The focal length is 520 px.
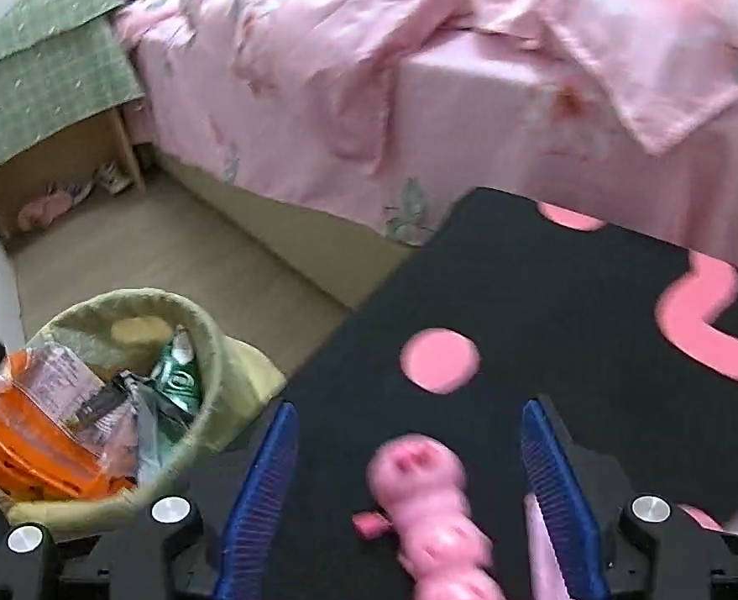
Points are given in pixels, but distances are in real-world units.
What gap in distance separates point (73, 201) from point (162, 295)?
1750 millimetres

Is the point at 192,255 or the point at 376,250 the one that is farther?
the point at 192,255

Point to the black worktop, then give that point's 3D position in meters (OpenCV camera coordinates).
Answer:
(618, 303), at (0.154, 0.003, 0.296)

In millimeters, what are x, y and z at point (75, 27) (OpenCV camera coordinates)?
(-927, -820, 1257)

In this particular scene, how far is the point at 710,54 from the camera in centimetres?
29.7

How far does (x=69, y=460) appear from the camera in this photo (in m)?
0.312

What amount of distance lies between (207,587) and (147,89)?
1.662 meters

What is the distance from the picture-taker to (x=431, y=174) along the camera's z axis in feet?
1.957

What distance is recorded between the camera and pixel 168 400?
1.143 feet

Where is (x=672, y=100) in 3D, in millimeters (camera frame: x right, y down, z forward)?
(212, -140, 301)

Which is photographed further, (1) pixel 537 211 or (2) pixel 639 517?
(1) pixel 537 211

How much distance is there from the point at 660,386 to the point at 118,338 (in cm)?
40.7

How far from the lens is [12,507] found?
254mm

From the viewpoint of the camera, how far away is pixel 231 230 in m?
1.413

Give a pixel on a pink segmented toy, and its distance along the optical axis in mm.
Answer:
(457, 581), 173 mm

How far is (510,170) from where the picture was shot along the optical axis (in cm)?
49.7

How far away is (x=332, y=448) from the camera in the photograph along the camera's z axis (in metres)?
0.250

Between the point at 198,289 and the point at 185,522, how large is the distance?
1235 millimetres

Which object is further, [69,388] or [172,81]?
[172,81]
